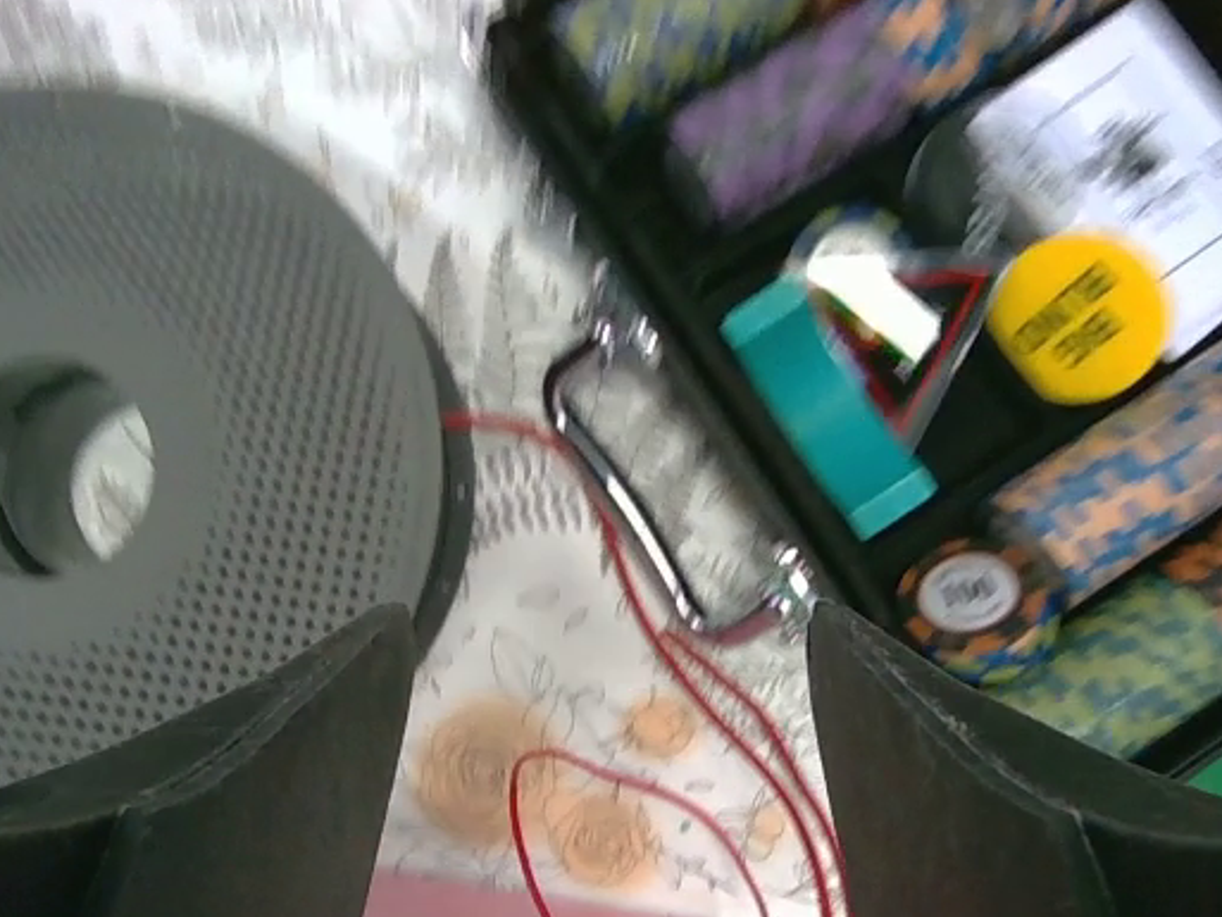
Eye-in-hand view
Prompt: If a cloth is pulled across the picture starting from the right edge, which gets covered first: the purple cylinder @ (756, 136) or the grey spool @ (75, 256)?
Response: the purple cylinder

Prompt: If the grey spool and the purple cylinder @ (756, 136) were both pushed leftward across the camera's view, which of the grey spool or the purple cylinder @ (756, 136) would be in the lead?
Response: the grey spool

